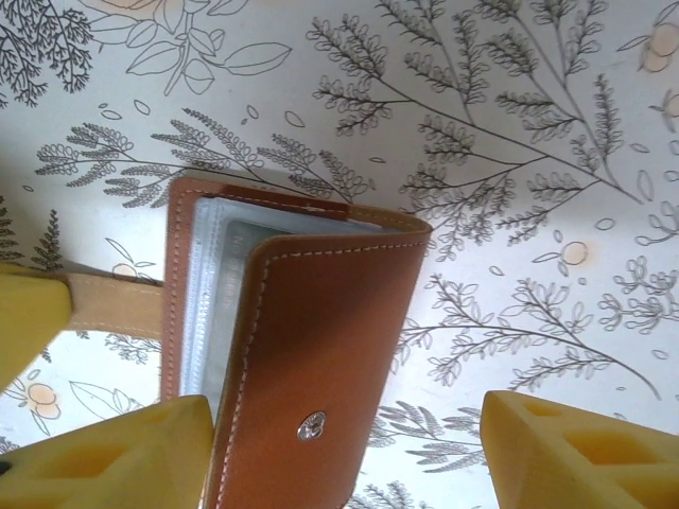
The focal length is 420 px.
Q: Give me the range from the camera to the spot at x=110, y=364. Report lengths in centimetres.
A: around 16.0 centimetres
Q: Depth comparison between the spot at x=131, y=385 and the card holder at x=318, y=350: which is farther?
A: the spot at x=131, y=385
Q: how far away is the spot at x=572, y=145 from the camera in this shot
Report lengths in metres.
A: around 0.134 metres
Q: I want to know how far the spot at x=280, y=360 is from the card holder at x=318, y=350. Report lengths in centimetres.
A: around 1.2 centimetres
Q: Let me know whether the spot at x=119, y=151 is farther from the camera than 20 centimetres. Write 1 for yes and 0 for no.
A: 0
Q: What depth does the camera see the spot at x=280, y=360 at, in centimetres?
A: around 9.5 centimetres
